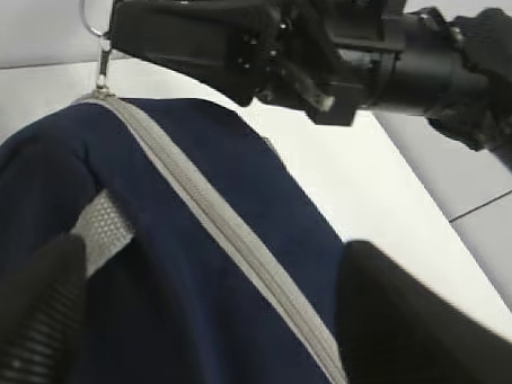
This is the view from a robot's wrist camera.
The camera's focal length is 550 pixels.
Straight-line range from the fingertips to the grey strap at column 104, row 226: 70 mm.
